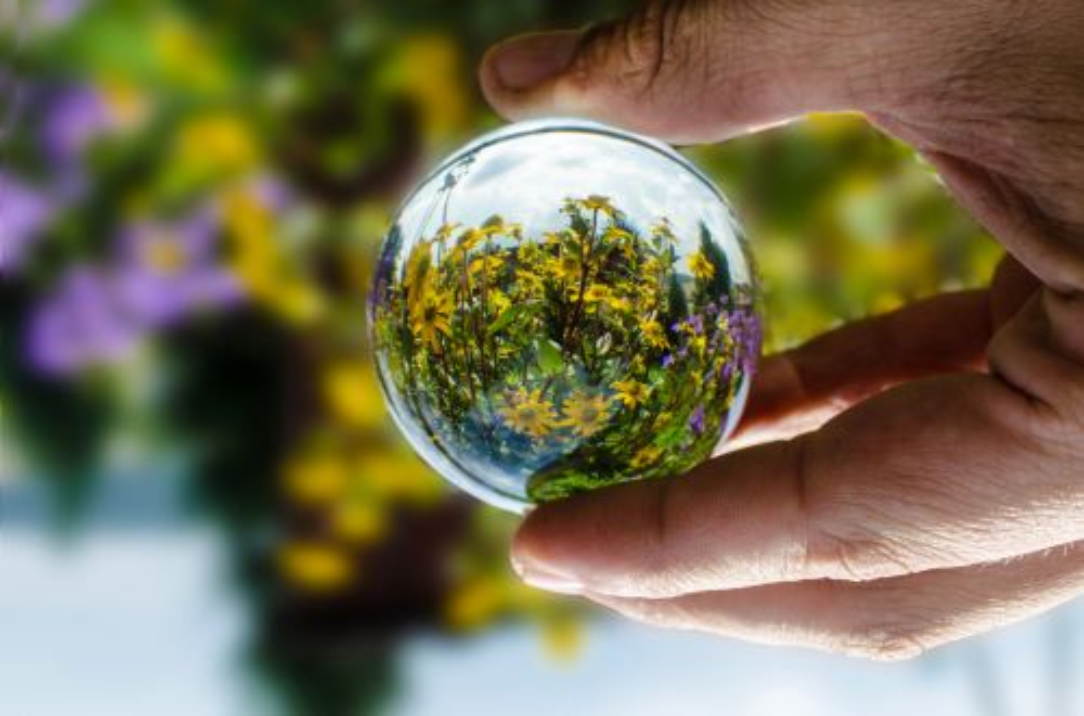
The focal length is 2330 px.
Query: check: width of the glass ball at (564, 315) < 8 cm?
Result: Yes
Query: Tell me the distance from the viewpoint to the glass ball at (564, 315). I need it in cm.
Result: About 32.8 cm
